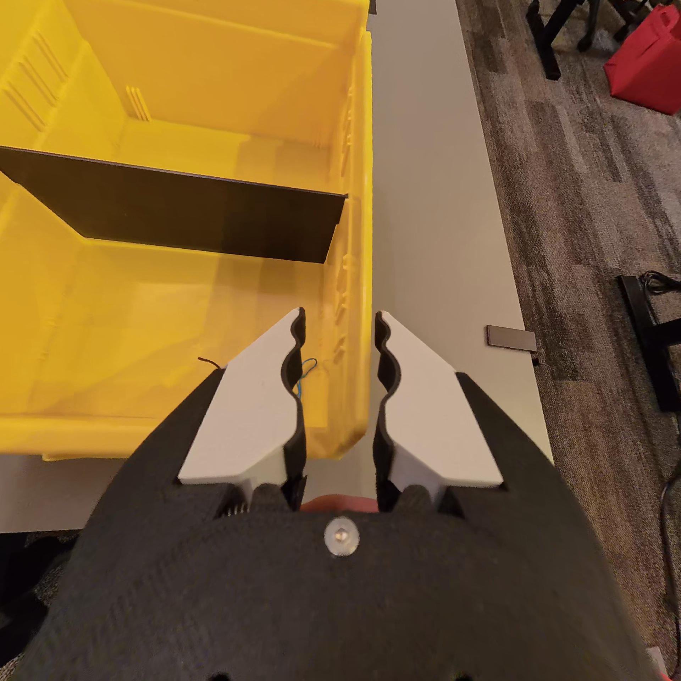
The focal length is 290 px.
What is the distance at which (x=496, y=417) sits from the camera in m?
0.078

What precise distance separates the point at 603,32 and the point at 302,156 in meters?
2.992

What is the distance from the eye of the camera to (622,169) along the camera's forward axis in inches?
57.52

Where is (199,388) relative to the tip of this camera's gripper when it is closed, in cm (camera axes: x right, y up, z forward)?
(-4.3, -2.9, -6.7)

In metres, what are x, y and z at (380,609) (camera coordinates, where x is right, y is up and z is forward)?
(0.006, -0.039, 0.042)

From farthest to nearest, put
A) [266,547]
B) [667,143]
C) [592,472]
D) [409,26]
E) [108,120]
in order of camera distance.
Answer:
[667,143] → [592,472] → [409,26] → [108,120] → [266,547]

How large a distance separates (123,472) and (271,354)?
50mm

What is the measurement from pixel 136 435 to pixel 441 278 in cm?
24.6

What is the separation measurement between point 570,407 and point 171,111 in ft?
4.274

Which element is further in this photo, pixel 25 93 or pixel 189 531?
pixel 25 93

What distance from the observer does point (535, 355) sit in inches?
41.31

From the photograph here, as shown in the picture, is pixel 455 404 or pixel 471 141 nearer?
pixel 455 404

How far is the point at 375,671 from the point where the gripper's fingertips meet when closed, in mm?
129

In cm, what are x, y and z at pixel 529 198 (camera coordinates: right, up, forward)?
(85.6, 64.4, 129.5)

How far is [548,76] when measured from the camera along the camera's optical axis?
5.262 feet

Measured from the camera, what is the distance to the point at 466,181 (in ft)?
0.983

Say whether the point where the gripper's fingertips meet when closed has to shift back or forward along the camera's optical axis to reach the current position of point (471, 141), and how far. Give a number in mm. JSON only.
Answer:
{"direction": "forward", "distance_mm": 166}

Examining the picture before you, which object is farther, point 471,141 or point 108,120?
point 471,141

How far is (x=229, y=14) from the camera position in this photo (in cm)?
19.5

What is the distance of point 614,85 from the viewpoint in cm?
163.5

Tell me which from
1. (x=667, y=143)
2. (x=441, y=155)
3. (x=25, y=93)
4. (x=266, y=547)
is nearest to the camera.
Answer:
(x=266, y=547)

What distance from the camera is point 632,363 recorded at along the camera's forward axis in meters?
1.108

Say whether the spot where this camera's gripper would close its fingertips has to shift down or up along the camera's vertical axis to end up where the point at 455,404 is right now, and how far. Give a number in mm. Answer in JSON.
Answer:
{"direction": "down", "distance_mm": 33}

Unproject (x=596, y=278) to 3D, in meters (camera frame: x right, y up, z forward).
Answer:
(1.085, 0.262, 1.210)

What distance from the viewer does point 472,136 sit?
0.322 m

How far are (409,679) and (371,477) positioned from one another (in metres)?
0.172

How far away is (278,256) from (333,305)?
8.4cm
